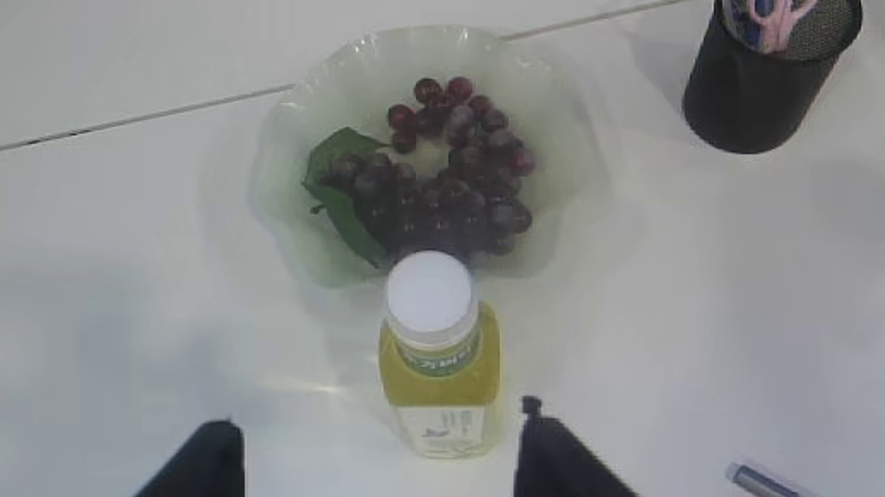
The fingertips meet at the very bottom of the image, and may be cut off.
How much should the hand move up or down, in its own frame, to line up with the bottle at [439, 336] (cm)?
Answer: down by 8.5 centimeters
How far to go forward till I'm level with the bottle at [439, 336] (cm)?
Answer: 21.9 centimeters
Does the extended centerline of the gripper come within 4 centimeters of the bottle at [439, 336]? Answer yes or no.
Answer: no
